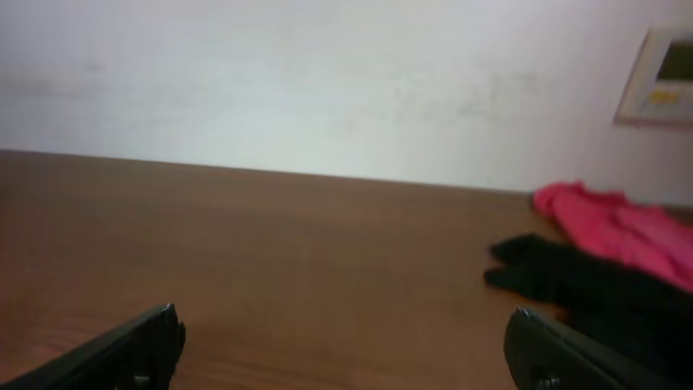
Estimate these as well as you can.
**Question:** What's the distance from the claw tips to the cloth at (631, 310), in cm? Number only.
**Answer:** 35.1

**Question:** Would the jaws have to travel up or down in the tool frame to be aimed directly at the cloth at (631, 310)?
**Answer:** down

